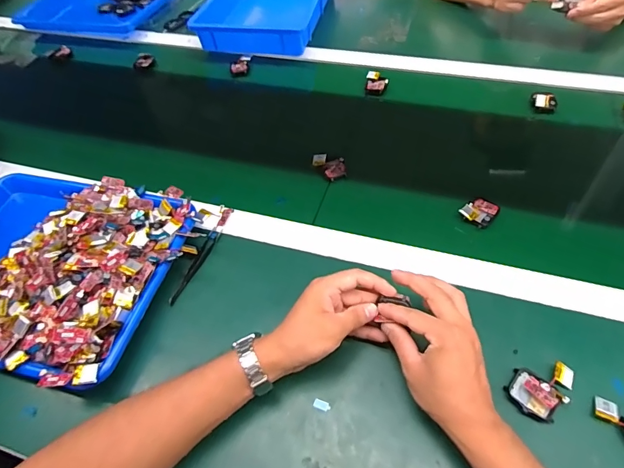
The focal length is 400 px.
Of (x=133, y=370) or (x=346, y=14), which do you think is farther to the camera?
(x=346, y=14)

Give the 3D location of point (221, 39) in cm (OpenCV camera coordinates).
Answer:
(-18.0, -38.9, 79.5)

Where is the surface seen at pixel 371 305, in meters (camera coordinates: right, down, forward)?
(0.062, 0.073, 0.418)

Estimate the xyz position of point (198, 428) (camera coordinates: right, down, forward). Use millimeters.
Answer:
(-101, 175, 381)

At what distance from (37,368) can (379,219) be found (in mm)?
419

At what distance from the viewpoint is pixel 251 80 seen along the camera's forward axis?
79.0 cm

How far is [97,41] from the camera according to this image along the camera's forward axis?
92.3 cm

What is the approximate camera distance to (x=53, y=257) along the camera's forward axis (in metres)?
0.482

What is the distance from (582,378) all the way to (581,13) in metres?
0.621

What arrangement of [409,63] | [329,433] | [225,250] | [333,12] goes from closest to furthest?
[329,433] < [225,250] < [409,63] < [333,12]

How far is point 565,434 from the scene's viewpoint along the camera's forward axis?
372 millimetres

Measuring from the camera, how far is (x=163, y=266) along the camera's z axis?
0.495 m

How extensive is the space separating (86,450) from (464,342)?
33.2 cm

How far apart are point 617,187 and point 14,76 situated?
1.801 metres

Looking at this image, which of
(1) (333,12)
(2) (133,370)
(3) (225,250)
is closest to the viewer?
(2) (133,370)

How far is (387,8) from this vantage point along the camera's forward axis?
927 millimetres

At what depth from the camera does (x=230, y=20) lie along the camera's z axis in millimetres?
929

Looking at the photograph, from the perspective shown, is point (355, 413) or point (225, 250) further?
point (225, 250)

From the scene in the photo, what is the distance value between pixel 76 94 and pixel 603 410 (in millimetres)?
1971

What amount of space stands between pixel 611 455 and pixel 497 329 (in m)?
0.140

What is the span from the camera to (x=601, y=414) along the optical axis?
0.375 m

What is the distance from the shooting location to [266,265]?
52.6cm

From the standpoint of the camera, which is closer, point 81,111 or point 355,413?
point 355,413
